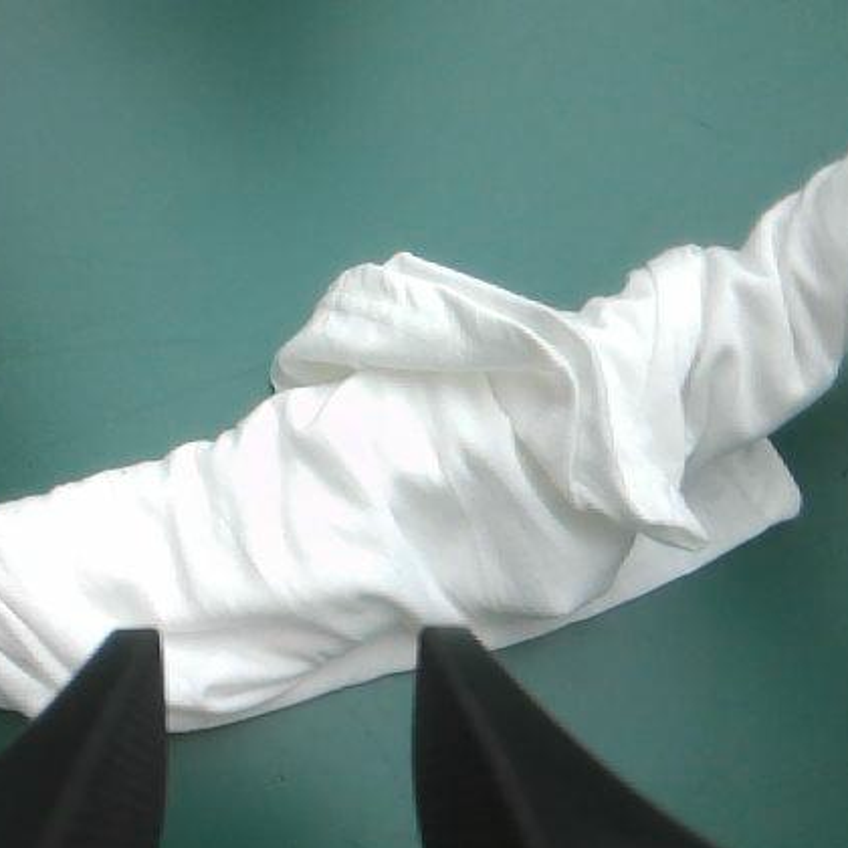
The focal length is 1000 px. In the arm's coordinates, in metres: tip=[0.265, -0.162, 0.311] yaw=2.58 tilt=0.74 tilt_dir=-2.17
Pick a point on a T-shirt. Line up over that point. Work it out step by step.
T-shirt: at (418, 487)
Spot straight below the gripper: (278, 784)
Offset right in the picture ~ 0.048 m
Offset up in the picture ~ 0.088 m
Picture right, in the arm's axes = (cos(yaw), sin(yaw)) = (cos(2.58), sin(2.58)) = (-0.846, 0.533)
Picture up, in the arm's axes = (-sin(yaw), cos(yaw)) = (-0.533, -0.846)
Move = offset right * picture right + offset up * picture up = 0.048 * (-0.846, 0.533) + 0.088 * (-0.533, -0.846) = (-0.088, -0.049) m
Target = tip + move = (0.265, -0.162) + (-0.088, -0.049) = (0.177, -0.211) m
Length of the move = sqrt((-0.088)**2 + (-0.049)**2) = 0.101 m
Already lined up (within 0.02 m)? 0.101 >= 0.02, so no
